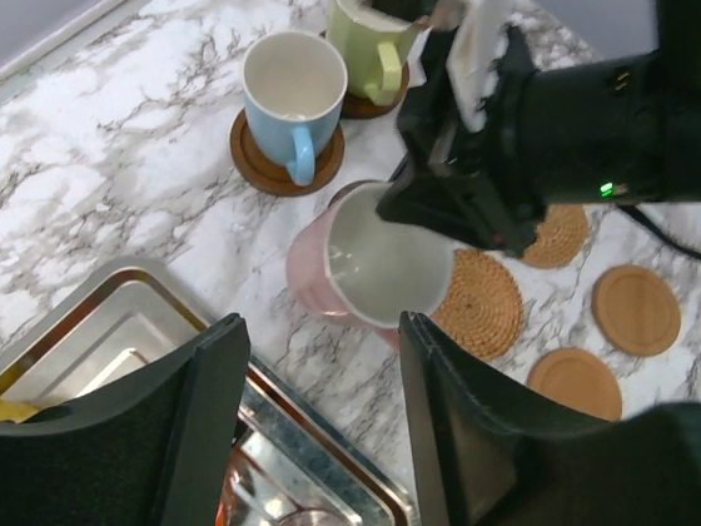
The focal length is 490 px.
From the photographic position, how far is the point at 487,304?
0.458 metres

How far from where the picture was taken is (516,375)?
44.8cm

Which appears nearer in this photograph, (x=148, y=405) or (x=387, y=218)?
(x=148, y=405)

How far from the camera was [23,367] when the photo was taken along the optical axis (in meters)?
0.390

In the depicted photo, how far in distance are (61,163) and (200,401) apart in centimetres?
43.5

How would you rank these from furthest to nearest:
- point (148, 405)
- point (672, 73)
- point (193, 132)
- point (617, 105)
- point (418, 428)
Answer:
1. point (193, 132)
2. point (617, 105)
3. point (672, 73)
4. point (418, 428)
5. point (148, 405)

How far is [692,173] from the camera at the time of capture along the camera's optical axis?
165 mm

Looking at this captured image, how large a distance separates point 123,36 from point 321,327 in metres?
0.357

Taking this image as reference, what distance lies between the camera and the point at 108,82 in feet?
1.560

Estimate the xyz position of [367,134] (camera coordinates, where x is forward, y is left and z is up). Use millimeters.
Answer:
(497, -17, 130)

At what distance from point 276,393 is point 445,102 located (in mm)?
295

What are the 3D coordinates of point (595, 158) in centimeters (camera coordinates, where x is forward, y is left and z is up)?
(18.0, -9.0, 3.8)

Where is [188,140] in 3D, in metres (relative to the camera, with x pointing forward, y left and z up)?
(0.469, 0.156, 0.117)

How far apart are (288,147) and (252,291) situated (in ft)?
0.427

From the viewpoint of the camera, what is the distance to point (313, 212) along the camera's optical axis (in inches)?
18.32

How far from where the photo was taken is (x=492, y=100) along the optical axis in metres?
0.191

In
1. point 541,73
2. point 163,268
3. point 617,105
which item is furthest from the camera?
point 163,268

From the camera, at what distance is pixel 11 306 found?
40.5 centimetres

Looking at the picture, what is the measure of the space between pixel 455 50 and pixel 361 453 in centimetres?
33.3

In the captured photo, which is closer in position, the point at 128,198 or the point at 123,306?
the point at 123,306

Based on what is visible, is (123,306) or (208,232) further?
(208,232)

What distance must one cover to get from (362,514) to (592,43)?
23.05 inches

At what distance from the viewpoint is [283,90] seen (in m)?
0.437
